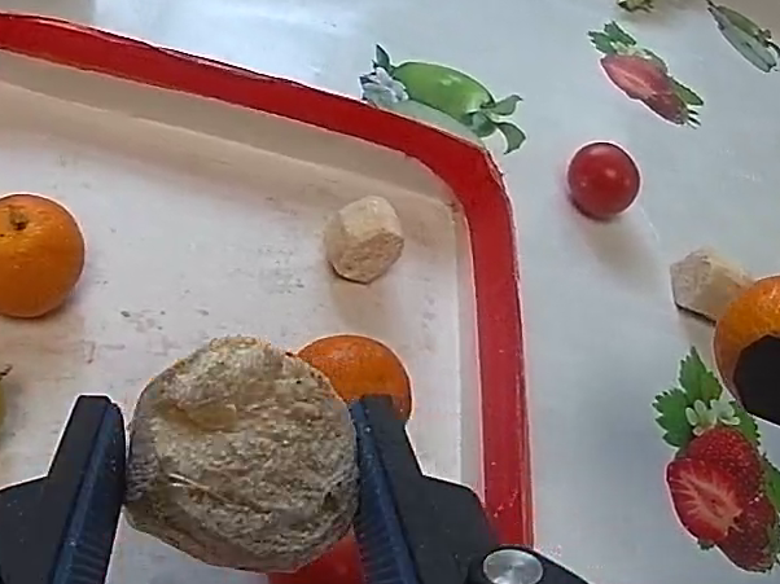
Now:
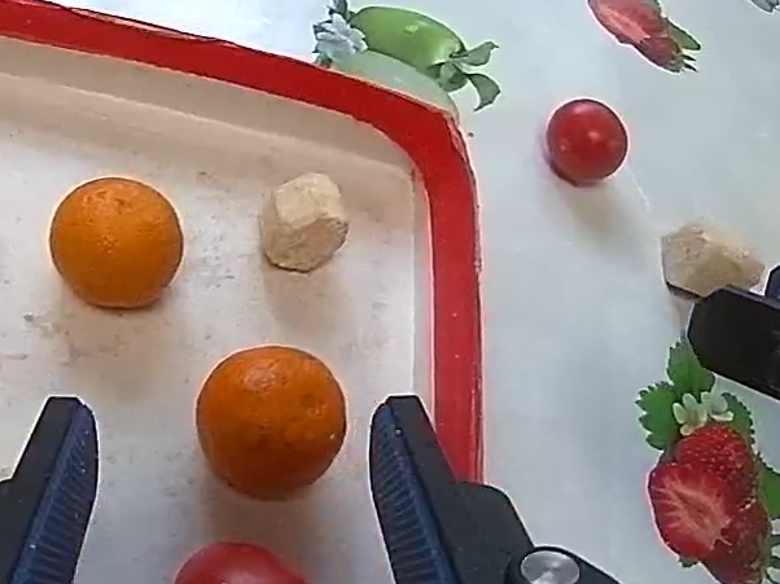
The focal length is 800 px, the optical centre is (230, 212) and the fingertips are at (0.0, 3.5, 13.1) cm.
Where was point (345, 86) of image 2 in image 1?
[395, 124]
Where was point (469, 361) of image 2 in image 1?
[511, 366]
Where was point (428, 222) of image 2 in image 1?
[468, 245]
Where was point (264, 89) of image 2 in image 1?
[323, 126]
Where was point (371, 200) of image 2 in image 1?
[418, 226]
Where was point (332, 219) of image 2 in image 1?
[391, 234]
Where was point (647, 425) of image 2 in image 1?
[663, 425]
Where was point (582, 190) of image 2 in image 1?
[599, 223]
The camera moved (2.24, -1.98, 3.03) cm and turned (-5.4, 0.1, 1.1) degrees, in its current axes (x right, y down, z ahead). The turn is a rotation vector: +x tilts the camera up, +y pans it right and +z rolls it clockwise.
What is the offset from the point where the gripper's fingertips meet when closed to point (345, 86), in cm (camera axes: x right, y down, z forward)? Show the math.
Match in image 1: (395, 124)
Lens distortion: small
Without the rotation = (395, 124) rotated by (5.4, -0.1, -1.1) degrees = (394, 43)
Shift in x = 394 - 345 = 49 px
Pixels from centre = 394 - 230 = 164 px
Depth = (focal length * move right - pixels from centre * move ahead) / shift = (800 * 2.24 - 164 * 3.03) / 49 = (1792 - 496.92) / 49 = 1295.08 / 49 = 26.4 cm
Right of the camera = (x - centre x) * depth / focal length = (345 - 230) * 26.4 / 800 = 3.8 cm
Down from the camera = (y - centre y) * depth / focal length = (86 - 212) * 26.4 / 800 = -4.2 cm
Offset = (right, down, depth) - fingertips = (3.8, -4.2, 26.4) - (0.0, 3.5, 13.1) = (3.8, -7.7, 13.3) cm
Between the fingers? no
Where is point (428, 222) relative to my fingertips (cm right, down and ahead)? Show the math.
Match in image 1: (468, 245)
Lens distortion: small
Without the rotation = (468, 245) rotated by (5.4, -0.1, -1.1) degrees = (467, 165)
Shift in y = 165 - 222 = -57 px
Pixels from centre = 165 - 212 = -47 px
Depth = (focal length * move down - pixels from centre * move ahead) / shift = (800 * (-1.98) - (-47) * 3.03) / (-57) = (-1584 - (-142.41)) / (-57) = -1441.59 / (-57) = 25.3 cm
Right of the camera = (x - centre x) * depth / focal length = (428 - 230) * 25.3 / 800 = 6.3 cm
Down from the camera = (y - centre y) * depth / focal length = (222 - 212) * 25.3 / 800 = 0.3 cm
Offset = (right, down, depth) - fingertips = (6.3, 0.3, 25.3) - (0.0, 3.5, 13.1) = (6.3, -3.2, 12.2) cm
Between the fingers? no
